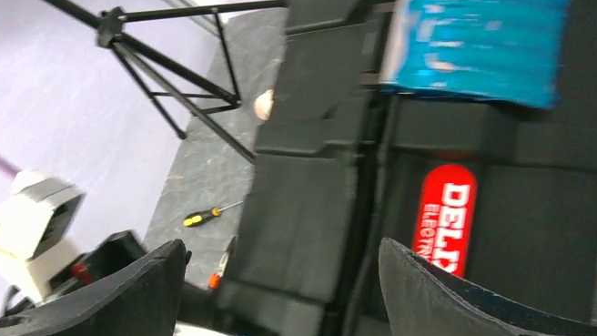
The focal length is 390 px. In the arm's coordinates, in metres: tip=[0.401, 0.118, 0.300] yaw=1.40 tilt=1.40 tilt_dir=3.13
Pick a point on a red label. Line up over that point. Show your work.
Red label: pixel (446, 209)
Where the gripper would land: (505, 327)
Error right in the image: about 0.033 m (measured parallel to the ground, though from here the point appears left of the landing spot)
Error up in the image: about 0.036 m
Image right, in the arm's axes = (cos(yaw), sin(yaw)) = (cos(1.40), sin(1.40)) = (0.170, 0.985)
Image up, in the arm's axes = (-sin(yaw), cos(yaw)) = (-0.985, 0.170)
Move = error right * image right + error up * image up = 0.033 * (0.170, 0.985) + 0.036 * (-0.985, 0.170) = (-0.030, 0.039) m
New position = tip + move = (0.401, 0.118) + (-0.030, 0.039) = (0.371, 0.157) m
Distance to move = sqrt((-0.030)^2 + 0.039^2) = 0.049 m
Lined up before the move (within 0.02 m)? 0.049 >= 0.02, so no
